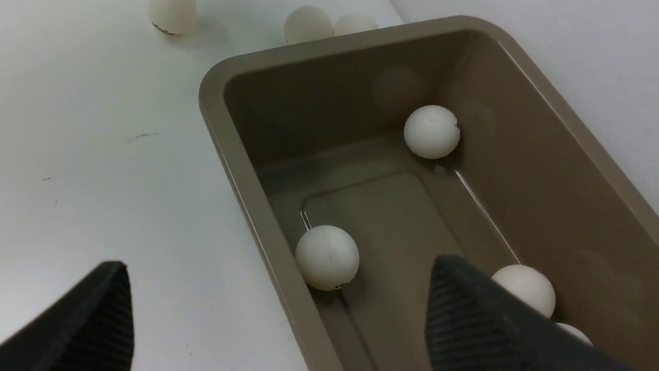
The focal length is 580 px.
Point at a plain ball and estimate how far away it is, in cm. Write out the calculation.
Position in the image: (325, 247)
Edge pixels: (313, 227), (342, 286)
Size in the image = √((342 - 313)² + (286 - 227)²) = 66 px
Actual size ≈ 3.9 cm
Depth = focal length · actual size / size in the image = 580 · 3.9 / 66 = 34.3 cm
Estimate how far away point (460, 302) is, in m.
0.10
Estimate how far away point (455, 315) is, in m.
0.10
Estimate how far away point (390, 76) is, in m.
0.41
